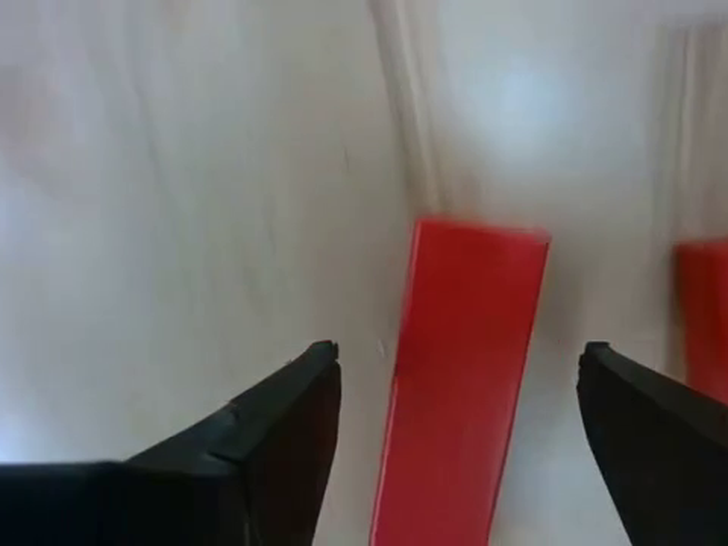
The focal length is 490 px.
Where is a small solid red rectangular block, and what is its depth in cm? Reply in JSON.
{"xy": [475, 264], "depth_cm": 10.4}
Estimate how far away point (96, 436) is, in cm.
13.2
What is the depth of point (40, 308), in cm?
12.5
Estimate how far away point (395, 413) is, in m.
0.110
